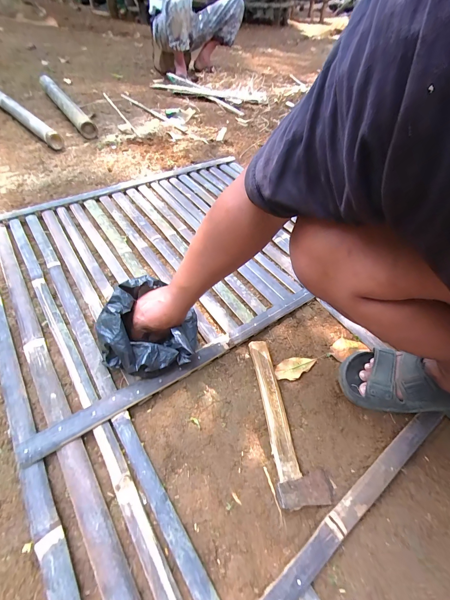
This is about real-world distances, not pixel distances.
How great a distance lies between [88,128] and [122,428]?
4.021ft

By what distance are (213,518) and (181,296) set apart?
1.070 ft

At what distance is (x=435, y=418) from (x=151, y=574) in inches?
19.75

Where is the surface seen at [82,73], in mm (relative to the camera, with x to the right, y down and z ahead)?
(-914, -1458, 1711)

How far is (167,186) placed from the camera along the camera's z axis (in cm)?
92.0

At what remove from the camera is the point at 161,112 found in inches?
54.50

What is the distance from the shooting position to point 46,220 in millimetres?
758

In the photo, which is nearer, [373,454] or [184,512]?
[184,512]

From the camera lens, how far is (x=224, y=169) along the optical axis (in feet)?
3.381

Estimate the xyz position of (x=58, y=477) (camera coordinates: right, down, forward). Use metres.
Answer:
(-0.246, 0.263, 0.394)

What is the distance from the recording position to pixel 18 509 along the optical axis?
0.368 meters

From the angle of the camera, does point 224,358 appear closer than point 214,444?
No

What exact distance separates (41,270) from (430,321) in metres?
0.740

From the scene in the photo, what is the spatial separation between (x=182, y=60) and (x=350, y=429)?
218.9cm

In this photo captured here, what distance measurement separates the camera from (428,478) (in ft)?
1.421

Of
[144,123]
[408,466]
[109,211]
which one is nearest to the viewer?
[408,466]

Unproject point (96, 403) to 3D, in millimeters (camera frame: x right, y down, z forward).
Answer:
(-214, 172, 445)

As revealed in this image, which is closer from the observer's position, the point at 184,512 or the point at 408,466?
the point at 184,512

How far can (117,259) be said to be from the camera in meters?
0.680

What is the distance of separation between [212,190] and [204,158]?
0.915ft

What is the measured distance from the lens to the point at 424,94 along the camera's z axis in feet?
0.424

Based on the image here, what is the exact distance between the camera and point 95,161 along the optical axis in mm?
1035

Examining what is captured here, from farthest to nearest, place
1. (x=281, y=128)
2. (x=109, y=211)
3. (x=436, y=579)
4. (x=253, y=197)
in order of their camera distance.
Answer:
(x=109, y=211) > (x=436, y=579) > (x=253, y=197) > (x=281, y=128)
